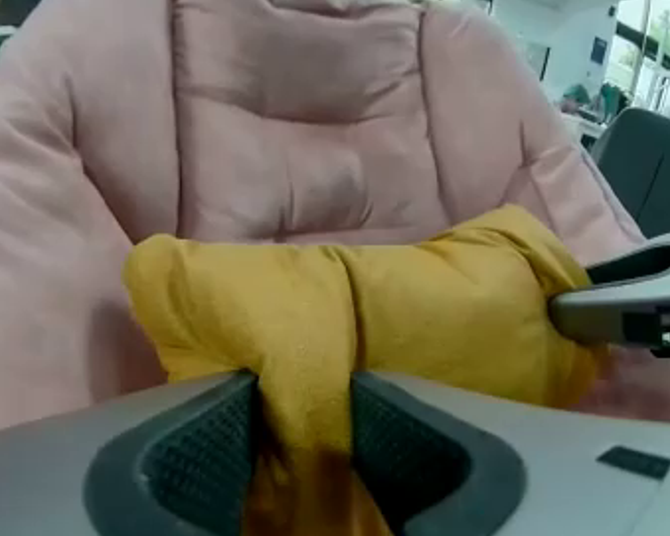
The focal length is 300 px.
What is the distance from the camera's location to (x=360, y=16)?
30.9 centimetres

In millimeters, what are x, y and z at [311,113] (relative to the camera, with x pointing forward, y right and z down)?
(338, -27, -190)

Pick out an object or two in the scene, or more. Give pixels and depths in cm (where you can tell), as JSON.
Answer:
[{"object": "orange pillow", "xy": [433, 305]}, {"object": "pink seat", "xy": [295, 121], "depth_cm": 33.9}]

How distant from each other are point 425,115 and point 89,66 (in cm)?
41.1

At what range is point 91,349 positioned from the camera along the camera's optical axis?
127 mm

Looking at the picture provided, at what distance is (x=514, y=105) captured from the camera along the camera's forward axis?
0.34m

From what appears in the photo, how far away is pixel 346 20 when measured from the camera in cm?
30.1

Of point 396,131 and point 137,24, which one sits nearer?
point 137,24

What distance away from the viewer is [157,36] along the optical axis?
211 mm

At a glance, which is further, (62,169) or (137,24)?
(137,24)

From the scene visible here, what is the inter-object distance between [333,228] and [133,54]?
28.8cm

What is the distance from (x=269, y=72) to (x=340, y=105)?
0.10m

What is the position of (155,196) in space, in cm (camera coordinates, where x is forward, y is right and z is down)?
(23.0, -15.8, -6.0)

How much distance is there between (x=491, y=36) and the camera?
35.7 cm

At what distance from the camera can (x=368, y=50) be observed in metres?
0.32

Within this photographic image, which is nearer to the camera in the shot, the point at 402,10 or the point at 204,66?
the point at 204,66

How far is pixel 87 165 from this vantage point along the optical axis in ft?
0.56

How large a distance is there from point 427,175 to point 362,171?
93 millimetres
